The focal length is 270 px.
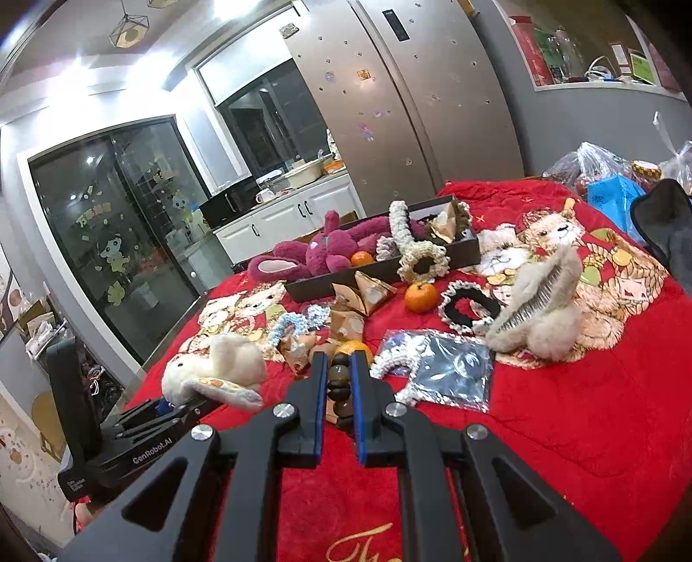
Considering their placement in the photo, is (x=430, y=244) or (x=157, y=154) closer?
(x=430, y=244)

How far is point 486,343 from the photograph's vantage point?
22.5cm

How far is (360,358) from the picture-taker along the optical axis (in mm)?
113

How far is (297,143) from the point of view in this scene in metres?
2.008

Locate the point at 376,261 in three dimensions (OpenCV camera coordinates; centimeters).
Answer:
(5.3, -3.8, 37.5)

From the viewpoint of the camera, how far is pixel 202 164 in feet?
6.921

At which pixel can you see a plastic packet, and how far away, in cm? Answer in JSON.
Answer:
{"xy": [450, 371], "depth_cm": 21.2}

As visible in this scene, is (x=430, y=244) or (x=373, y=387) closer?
(x=373, y=387)

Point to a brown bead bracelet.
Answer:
(340, 381)

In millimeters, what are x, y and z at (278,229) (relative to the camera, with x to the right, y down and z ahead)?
(-468, -458, 1990)

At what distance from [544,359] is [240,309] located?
540mm

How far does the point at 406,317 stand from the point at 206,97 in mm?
2616

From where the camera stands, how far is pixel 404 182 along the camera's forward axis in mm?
1229

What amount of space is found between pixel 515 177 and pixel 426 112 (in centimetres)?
55.4

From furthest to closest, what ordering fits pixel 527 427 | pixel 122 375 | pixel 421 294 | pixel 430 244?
pixel 122 375 → pixel 430 244 → pixel 421 294 → pixel 527 427

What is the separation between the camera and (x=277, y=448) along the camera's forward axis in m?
0.065

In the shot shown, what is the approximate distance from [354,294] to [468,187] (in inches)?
14.79

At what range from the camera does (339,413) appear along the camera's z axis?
11.1 centimetres

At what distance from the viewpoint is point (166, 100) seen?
66.13 inches
